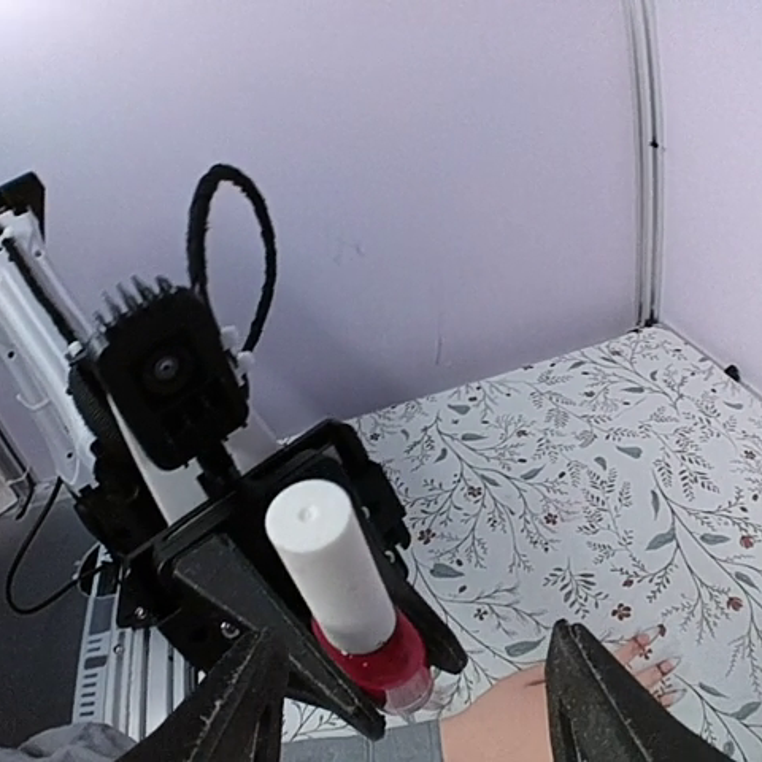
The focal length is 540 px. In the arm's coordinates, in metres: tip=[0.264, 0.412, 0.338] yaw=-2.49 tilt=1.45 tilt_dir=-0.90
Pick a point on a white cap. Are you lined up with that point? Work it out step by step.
White cap: pixel (313, 527)
Spot straight below the gripper: below the image
Offset right in the image ≈ -0.010 m
Offset up in the image ≈ 0.006 m
Image right, in the arm's axes = (cos(yaw), sin(yaw)) = (cos(-2.49), sin(-2.49)) = (-0.795, -0.606)
Image up, in the arm's axes = (-sin(yaw), cos(yaw)) = (0.606, -0.795)
Move = offset right × image right + offset up × image up = -0.010 × (-0.795, -0.606) + 0.006 × (0.606, -0.795) = (0.012, 0.001) m
Goal = tip + move = (0.264, 0.412) + (0.012, 0.001) = (0.276, 0.413) m
Length of the move = √(0.012² + 0.001²) = 0.012 m
Lined up (within 0.02 m)? 0.012 < 0.02, so yes
